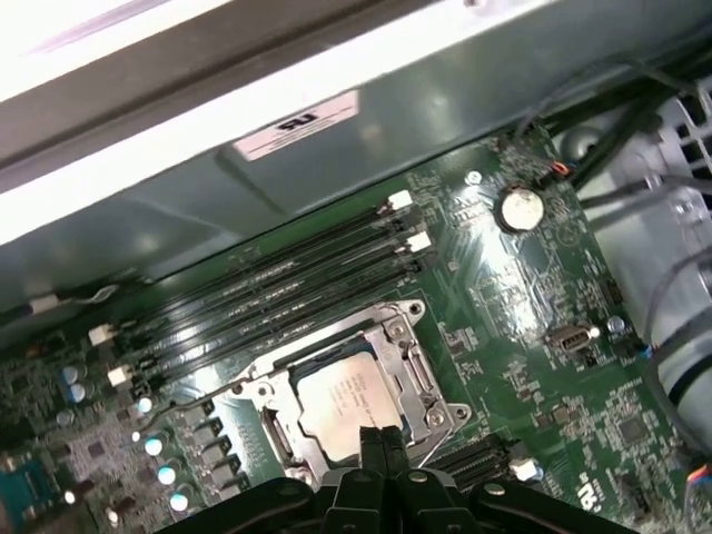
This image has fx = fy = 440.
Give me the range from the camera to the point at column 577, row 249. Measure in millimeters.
216 mm

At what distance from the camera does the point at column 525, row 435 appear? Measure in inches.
8.5 in

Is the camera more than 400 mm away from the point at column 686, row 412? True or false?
false

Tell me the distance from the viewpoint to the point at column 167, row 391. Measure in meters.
0.211 m

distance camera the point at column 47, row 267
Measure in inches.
5.4 in

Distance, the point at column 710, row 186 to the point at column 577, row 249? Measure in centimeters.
7.0 cm

